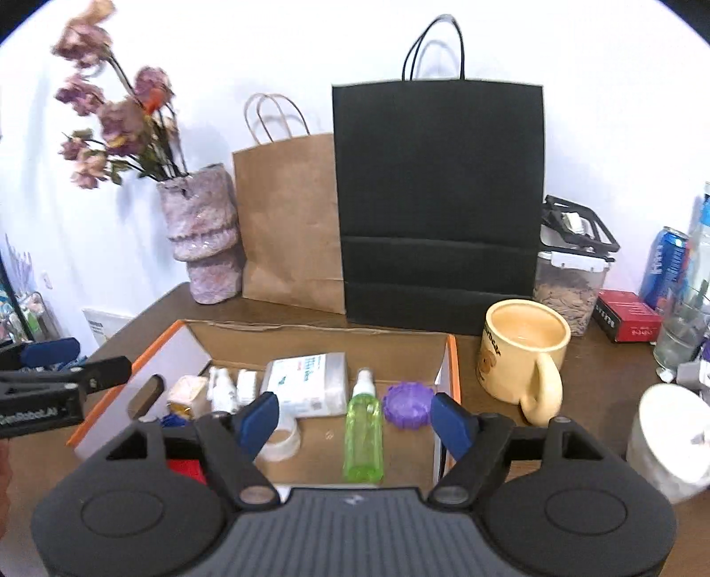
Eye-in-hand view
The camera is separated from the point at 479,148 by thirty-one centimetres.
The range from the camera to the point at 538,406 is twenty-six centimetres.
Depth comparison of the point at 410,480 and the point at 430,278: the farther is the point at 430,278.
The distance between the camera and the point at 300,217 comes out to forty-six centimetres.
The z-distance from the camera to the point at 534,148 is twenty-nine centimetres.
The z-distance from the camera to the point at 510,216 is thirty-four centimetres.
